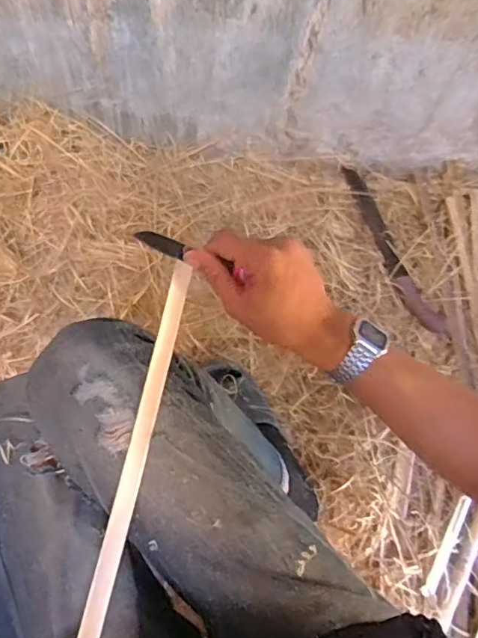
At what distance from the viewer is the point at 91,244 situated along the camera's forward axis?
0.971m

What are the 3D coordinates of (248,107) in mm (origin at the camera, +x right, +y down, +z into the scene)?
(17, -425, 1003)

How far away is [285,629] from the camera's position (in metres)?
0.404

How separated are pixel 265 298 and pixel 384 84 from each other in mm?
745

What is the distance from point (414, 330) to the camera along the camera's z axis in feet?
3.194

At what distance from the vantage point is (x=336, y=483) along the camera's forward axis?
0.837 meters

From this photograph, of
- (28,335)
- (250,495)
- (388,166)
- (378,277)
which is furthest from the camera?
(388,166)

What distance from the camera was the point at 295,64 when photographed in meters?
0.925

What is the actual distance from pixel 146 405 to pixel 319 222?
2.388 feet

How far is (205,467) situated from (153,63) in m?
0.781

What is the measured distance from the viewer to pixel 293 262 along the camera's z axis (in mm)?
420

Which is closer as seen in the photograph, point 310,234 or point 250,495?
point 250,495

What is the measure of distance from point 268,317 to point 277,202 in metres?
0.674

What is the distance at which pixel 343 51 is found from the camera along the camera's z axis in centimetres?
90.8

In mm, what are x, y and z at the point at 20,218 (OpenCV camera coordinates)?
(-438, -201, 965)

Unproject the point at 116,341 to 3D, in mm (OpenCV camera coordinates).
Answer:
(-109, 20, 437)

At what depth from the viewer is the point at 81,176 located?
1.014m

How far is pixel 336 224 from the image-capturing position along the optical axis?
1.084m

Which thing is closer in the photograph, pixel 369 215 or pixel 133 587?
pixel 133 587

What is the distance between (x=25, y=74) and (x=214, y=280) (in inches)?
29.41

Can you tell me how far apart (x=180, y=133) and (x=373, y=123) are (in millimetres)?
401

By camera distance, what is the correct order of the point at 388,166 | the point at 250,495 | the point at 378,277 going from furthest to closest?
1. the point at 388,166
2. the point at 378,277
3. the point at 250,495

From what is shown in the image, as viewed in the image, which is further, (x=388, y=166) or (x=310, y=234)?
(x=388, y=166)
